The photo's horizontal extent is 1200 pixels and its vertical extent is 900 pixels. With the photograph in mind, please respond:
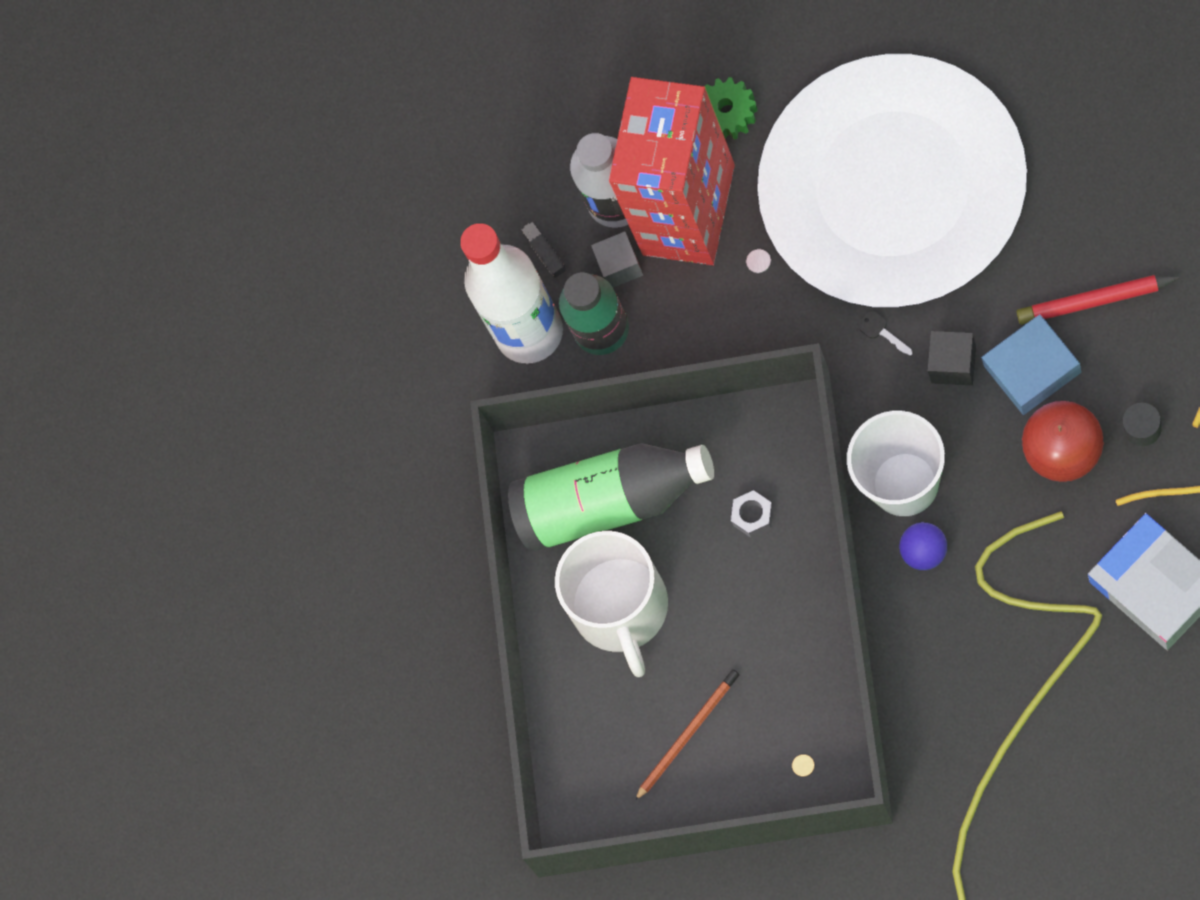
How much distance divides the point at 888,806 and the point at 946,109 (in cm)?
62.1

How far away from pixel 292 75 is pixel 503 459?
1.369 feet

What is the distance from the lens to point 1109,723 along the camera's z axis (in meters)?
3.777

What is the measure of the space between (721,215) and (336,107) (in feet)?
1.210

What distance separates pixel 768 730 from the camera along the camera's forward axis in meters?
3.819

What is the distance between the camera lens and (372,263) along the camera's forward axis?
4006mm

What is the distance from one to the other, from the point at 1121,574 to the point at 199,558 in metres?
0.797

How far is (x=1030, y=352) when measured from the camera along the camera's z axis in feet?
12.645

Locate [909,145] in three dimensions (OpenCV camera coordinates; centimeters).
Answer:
(26.8, -26.4, 395.1)

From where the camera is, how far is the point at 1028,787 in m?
3.772

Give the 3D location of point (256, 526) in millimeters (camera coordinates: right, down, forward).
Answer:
(-297, 66, 3951)

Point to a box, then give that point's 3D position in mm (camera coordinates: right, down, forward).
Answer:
(672, 170), at (60, -232, 3783)

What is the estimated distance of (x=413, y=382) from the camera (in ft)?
13.013

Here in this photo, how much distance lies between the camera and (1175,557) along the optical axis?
378.0 centimetres

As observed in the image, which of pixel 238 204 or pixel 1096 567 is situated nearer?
pixel 1096 567

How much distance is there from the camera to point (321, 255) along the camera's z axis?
4016 mm
